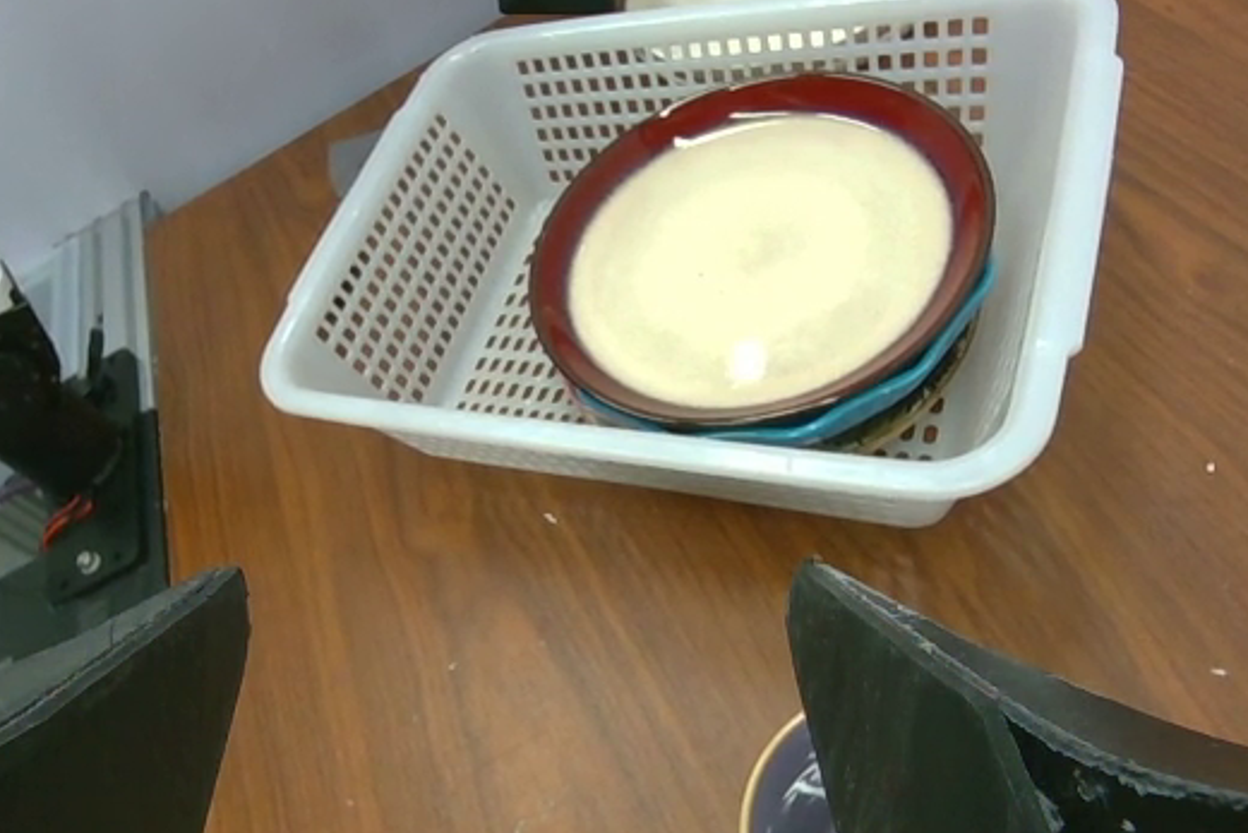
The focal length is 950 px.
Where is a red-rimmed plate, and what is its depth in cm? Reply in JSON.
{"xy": [884, 106], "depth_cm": 42.6}
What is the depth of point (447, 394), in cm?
53.9
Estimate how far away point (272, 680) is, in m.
0.49
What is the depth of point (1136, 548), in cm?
36.6
